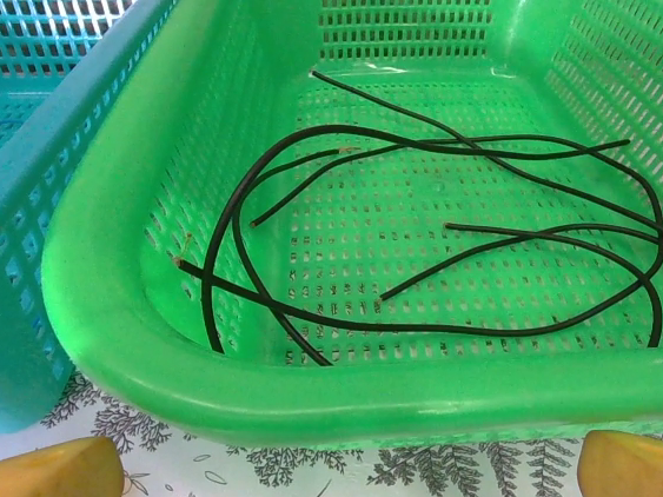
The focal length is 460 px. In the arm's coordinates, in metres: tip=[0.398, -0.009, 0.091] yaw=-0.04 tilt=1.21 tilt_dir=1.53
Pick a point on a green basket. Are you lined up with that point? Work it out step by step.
Green basket: at (589, 71)
Spot straight below the gripper: (350, 457)
Gap right in the image ≈ 0.160 m
Gap up in the image ≈ 0.263 m
Image right, in the arm's axes = (cos(yaw), sin(yaw)) = (cos(-0.04), sin(-0.04)) = (0.999, -0.040)
Image up, in the arm's axes = (-sin(yaw), cos(yaw)) = (0.040, 0.999)
Move = gap right × image right + gap up × image up = 0.160 × (0.999, -0.040) + 0.263 × (0.040, 0.999) = (0.170, 0.256) m
Target = tip + move = (0.398, -0.009) + (0.170, 0.256) = (0.568, 0.247) m
Distance to move = √(0.170² + 0.256²) = 0.307 m
Lined up (within 0.02 m)? 0.307 ≥ 0.02, so no
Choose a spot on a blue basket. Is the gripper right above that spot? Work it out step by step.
Blue basket: at (33, 118)
Spot straight below the gripper: (350, 457)
Gap right in the image ≈ -0.088 m
Gap up in the image ≈ 0.086 m
Image right, in the arm's axes = (cos(yaw), sin(yaw)) = (cos(-0.04), sin(-0.04)) = (0.999, -0.040)
Image up, in the arm's axes = (-sin(yaw), cos(yaw)) = (0.040, 0.999)
Move = gap right × image right + gap up × image up = -0.088 × (0.999, -0.040) + 0.086 × (0.040, 0.999) = (-0.084, 0.089) m
Target = tip + move = (0.398, -0.009) + (-0.084, 0.089) = (0.314, 0.080) m
Distance to move = √((-0.084)² + 0.089²) = 0.122 m
Lined up (within 0.02 m)? 0.122 ≥ 0.02, so no
